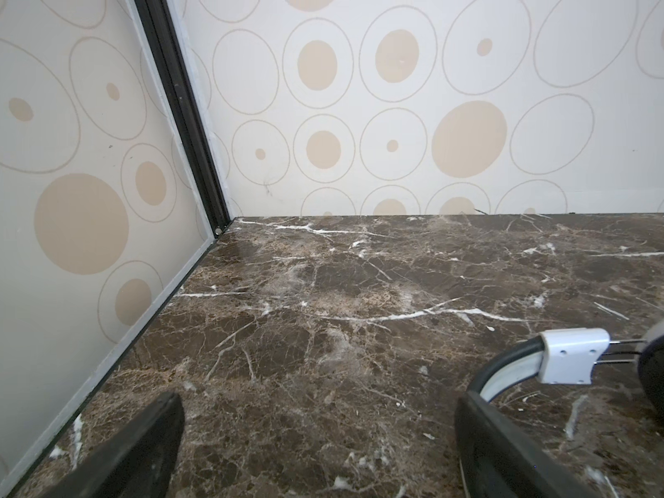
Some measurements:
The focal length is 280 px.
What's the range from the camera to the white headset @ (570, 356), in inches? Tell me briefly.
7.6 inches.
What's the 3D distance the white headset @ (570, 356) to the spot at (91, 36), in inches? Answer in a sentence.
I'd say 20.9 inches.
Check whether the spot at (74, 295) lies at a greater depth than the spot at (357, 176). (Y/N)
N.
What is the distance between the camera and the spot at (354, 481), in inches? Tell me briefly.
Approximately 7.2 inches.
which of the spot at (91, 36) and the spot at (624, 433) does the camera see from farther away
Tell me briefly.
Looks like the spot at (91, 36).
